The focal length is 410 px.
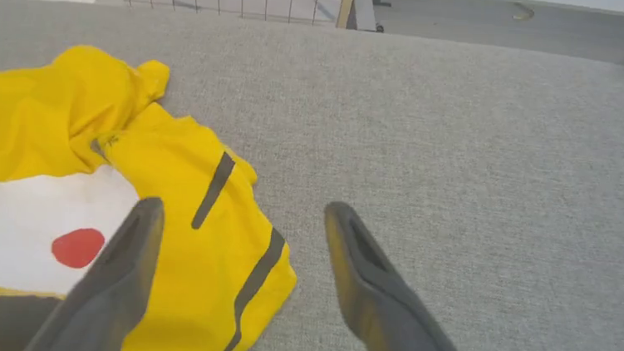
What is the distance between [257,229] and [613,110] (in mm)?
286

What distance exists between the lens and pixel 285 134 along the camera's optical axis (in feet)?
0.822

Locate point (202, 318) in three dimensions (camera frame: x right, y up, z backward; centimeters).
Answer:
(-3.8, -5.0, -14.0)

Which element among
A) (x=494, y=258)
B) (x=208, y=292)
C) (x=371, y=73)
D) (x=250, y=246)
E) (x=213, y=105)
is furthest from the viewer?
(x=371, y=73)

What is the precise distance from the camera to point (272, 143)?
244mm

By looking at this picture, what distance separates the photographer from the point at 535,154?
279 millimetres

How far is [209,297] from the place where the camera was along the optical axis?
5.66 inches

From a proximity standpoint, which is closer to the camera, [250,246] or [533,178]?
[250,246]

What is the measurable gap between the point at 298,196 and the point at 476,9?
99.2cm

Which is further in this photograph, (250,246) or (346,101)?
(346,101)

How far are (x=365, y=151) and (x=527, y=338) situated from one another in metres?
0.119

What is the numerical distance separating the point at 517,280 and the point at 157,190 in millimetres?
177

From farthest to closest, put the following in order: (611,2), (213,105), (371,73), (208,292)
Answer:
(611,2), (371,73), (213,105), (208,292)

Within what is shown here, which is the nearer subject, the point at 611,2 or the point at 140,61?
the point at 140,61

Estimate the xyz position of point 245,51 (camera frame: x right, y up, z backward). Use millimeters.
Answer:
(-49, 94, -303)

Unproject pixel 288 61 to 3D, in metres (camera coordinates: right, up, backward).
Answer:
(-0.017, 0.084, -0.302)

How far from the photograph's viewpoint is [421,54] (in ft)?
1.096

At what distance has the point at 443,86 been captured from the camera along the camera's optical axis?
310 mm

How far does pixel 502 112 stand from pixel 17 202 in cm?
29.3

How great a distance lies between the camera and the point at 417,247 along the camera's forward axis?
0.219m

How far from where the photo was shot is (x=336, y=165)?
0.793ft

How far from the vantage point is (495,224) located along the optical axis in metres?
0.238

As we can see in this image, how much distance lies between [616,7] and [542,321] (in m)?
1.102
